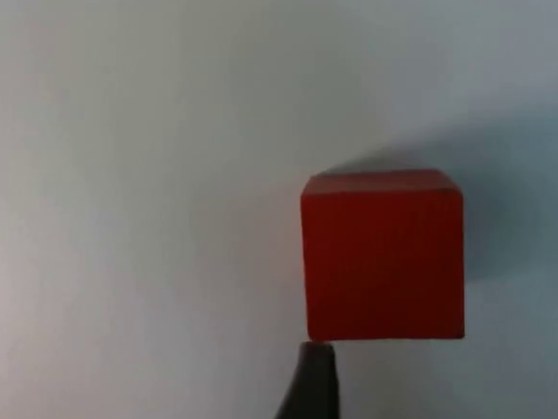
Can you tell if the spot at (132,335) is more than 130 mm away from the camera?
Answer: Yes
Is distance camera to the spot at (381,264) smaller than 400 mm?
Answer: Yes
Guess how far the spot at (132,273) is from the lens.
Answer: 245 mm
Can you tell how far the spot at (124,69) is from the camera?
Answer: 235 mm
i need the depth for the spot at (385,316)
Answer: 180 mm
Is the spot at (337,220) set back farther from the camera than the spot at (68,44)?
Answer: No
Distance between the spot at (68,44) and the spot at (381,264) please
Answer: 153 mm
